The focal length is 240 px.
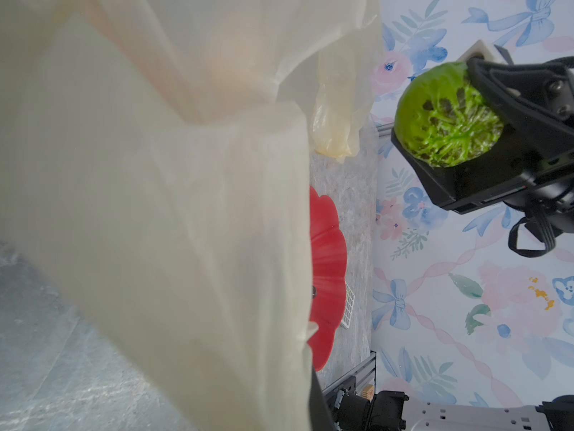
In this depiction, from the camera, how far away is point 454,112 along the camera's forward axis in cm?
16.1

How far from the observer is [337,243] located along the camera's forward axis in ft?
1.44

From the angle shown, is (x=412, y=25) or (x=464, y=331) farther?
(x=464, y=331)

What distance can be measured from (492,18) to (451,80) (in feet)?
1.93

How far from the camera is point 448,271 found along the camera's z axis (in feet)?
2.28

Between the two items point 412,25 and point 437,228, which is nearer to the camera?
point 412,25

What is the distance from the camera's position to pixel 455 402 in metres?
0.61

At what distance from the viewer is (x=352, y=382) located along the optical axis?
561 mm

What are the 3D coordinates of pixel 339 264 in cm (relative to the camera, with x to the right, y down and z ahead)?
(9.8, 8.6, 44.1)

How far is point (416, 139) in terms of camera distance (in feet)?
0.57

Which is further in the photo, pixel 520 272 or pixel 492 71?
pixel 520 272

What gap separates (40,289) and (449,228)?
0.87 m

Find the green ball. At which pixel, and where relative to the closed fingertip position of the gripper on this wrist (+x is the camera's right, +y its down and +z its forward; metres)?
(440, 123), offset (0.104, -0.114, 0.073)

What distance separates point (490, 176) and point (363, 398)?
18.78 inches

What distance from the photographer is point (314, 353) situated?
0.36m

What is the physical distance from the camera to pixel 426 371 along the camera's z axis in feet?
2.19

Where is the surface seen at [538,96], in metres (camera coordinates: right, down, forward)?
(0.175, -0.077, 0.161)

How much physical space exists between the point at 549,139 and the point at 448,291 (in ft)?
2.20
